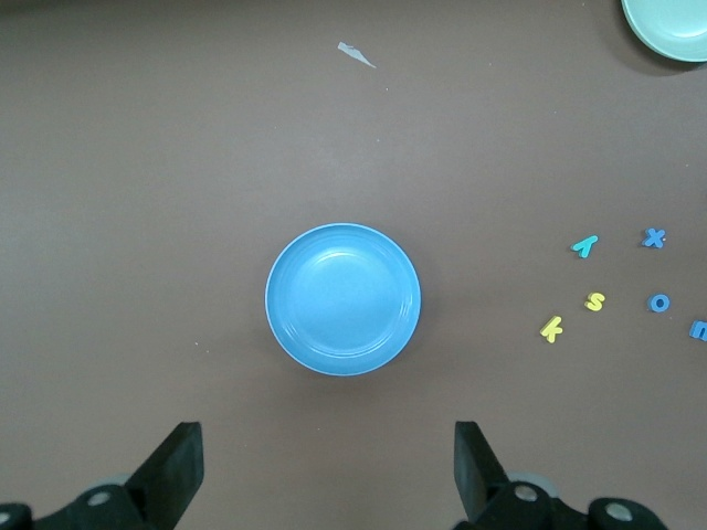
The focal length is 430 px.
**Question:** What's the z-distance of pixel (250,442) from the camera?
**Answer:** 58.6 cm.

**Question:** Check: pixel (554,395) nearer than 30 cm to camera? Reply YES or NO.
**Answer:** NO

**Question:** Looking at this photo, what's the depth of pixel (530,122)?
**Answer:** About 55.0 cm.

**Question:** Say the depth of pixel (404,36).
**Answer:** 53.7 cm from the camera.

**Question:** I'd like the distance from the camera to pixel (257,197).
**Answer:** Approximately 55.4 cm.

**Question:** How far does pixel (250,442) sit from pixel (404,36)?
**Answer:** About 57.2 cm.

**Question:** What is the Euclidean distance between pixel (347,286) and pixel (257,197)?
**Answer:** Roughly 16.4 cm in a straight line.

